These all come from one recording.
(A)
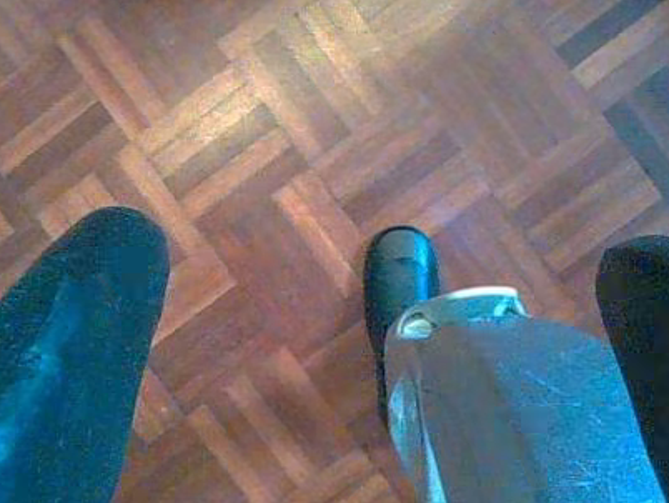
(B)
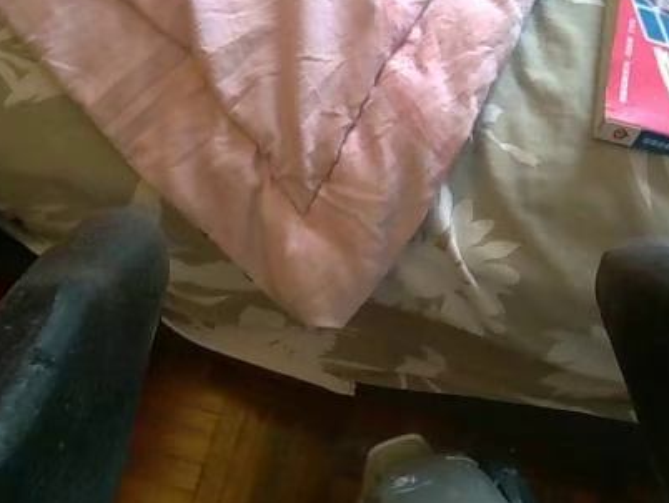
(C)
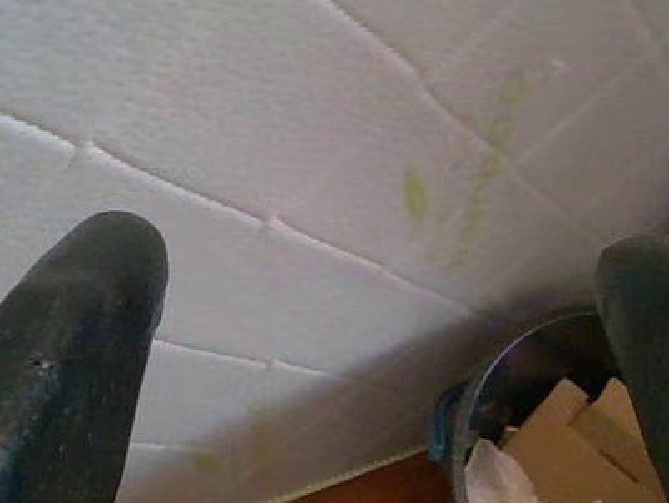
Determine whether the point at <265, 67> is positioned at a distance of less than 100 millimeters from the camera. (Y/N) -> N
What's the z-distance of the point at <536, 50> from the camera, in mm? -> 329
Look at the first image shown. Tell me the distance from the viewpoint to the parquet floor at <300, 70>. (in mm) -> 627
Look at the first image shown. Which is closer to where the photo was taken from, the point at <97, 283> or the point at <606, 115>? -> point at <97, 283>
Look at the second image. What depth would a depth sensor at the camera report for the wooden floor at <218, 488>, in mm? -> 650
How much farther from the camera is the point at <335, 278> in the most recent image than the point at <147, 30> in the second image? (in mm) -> 125
